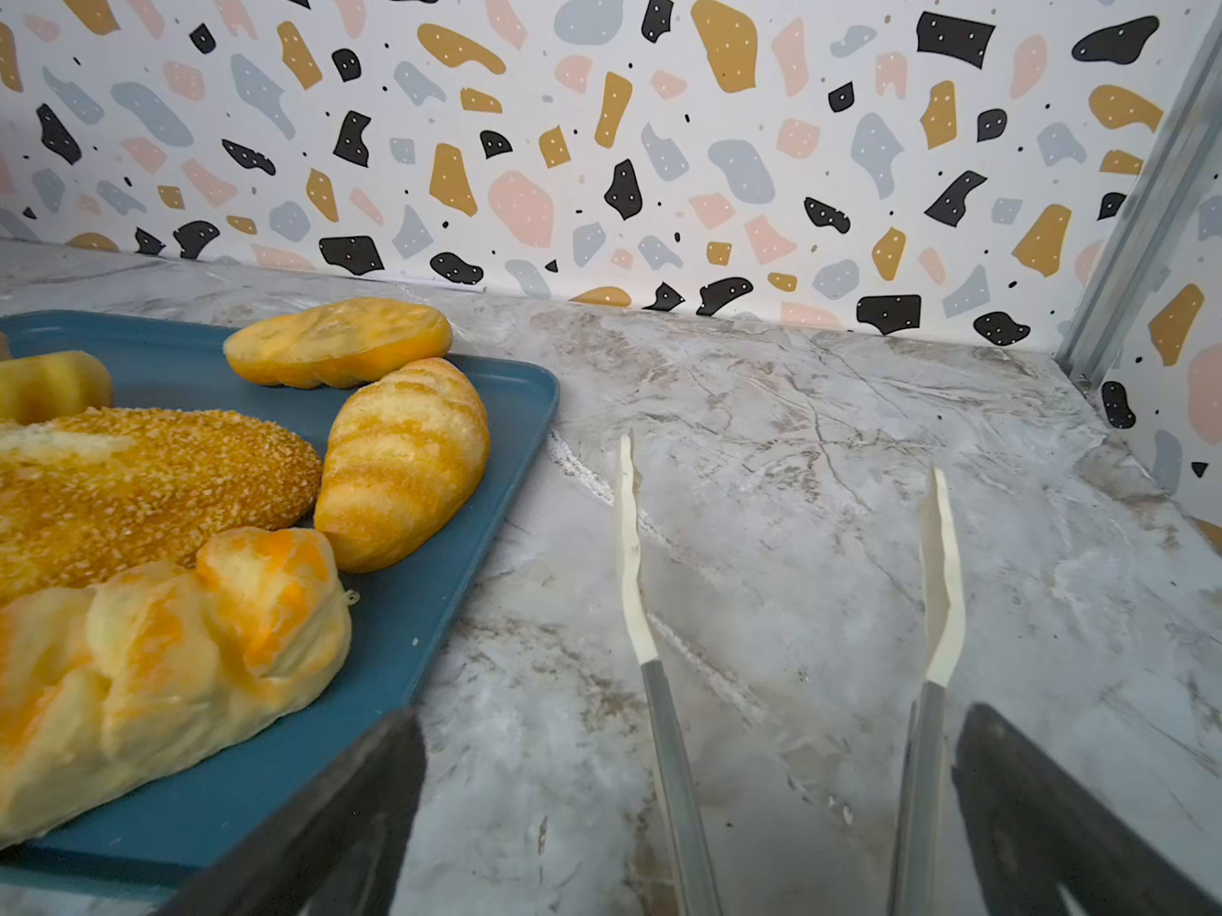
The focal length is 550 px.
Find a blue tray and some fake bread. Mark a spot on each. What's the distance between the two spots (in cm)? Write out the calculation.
Blue tray: pixel (149, 839), depth ≈ 16.2 cm
Fake bread: pixel (89, 689), depth ≈ 15.3 cm
Offset across the image ≈ 4.6 cm
Depth offset = 16.2 − 15.3 = 0.9 cm
Distance = √(offset across the image² + depth offset²) = √(4.6² + 0.9²) = 4.7 cm
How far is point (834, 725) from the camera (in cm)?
20.5
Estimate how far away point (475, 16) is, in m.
0.411
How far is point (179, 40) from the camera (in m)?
0.435
